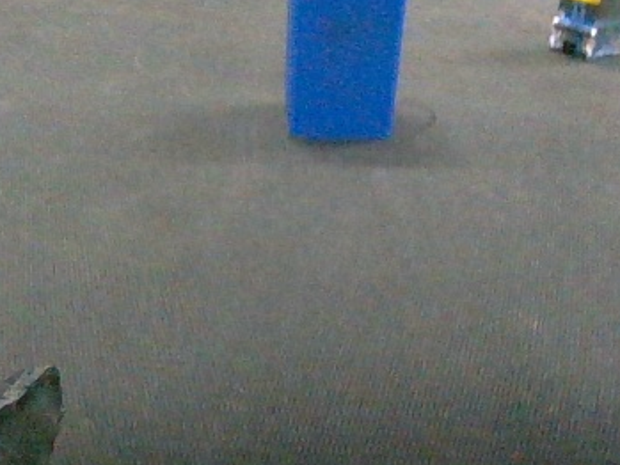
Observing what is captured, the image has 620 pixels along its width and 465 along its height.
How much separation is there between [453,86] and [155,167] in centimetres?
18.1

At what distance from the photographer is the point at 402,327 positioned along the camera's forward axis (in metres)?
0.218

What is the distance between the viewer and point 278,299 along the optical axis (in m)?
0.227

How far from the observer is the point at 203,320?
218 millimetres

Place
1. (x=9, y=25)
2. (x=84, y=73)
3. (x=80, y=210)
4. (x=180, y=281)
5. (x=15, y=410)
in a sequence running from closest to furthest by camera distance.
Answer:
(x=15, y=410), (x=180, y=281), (x=80, y=210), (x=84, y=73), (x=9, y=25)

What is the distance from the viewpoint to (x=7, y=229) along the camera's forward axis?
0.253 m

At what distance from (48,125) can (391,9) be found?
16.4 centimetres

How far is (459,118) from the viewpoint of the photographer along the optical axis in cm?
35.5

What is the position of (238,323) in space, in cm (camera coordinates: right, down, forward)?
(-2.2, 2.8, 21.7)

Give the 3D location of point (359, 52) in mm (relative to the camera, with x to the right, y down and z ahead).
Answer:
(21, -76, 305)

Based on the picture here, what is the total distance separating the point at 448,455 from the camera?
188 mm

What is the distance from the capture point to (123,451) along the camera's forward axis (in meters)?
0.187

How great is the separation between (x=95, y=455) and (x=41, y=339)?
1.62 inches

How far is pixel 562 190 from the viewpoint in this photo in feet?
0.967

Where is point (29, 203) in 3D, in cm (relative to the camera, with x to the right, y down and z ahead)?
(-10.6, -1.1, 27.0)

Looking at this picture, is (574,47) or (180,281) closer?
(180,281)

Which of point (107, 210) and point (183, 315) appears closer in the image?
point (183, 315)

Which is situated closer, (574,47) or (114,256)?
(114,256)

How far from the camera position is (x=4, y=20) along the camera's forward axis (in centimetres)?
48.4

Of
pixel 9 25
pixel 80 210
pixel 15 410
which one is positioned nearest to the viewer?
pixel 15 410

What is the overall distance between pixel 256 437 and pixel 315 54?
0.569ft

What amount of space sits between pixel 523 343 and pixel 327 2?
159 mm

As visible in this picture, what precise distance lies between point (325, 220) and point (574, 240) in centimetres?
9.0
